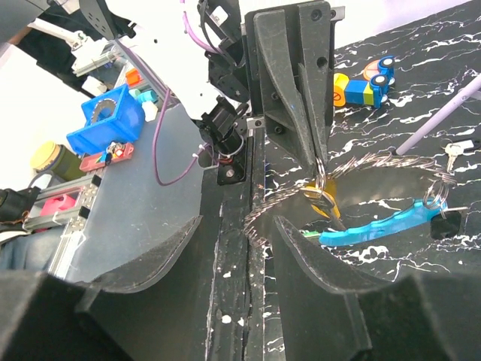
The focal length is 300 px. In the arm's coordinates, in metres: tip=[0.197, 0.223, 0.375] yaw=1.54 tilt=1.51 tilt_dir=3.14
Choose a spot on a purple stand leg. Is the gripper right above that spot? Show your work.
Purple stand leg: at (443, 112)
Going straight down, the gripper lands at: (344, 336)
Gap right in the picture ≈ 0.204 m
Gap up in the picture ≈ 0.250 m
Picture right, in the arm's axes = (cos(yaw), sin(yaw)) = (cos(1.54), sin(1.54)) = (0.031, 1.000)
Picture up, in the arm's axes = (-sin(yaw), cos(yaw)) = (-1.000, 0.031)
Move = gap right × picture right + gap up × picture up = 0.204 × (0.031, 1.000) + 0.250 × (-1.000, 0.031) = (-0.244, 0.212) m
New position = tip + move = (0.197, 0.223) + (-0.244, 0.212) = (-0.047, 0.435) m
Length of the move = √((-0.244)² + 0.212²) = 0.323 m
Lined up (within 0.02 m)? 0.323 ≥ 0.02, so no
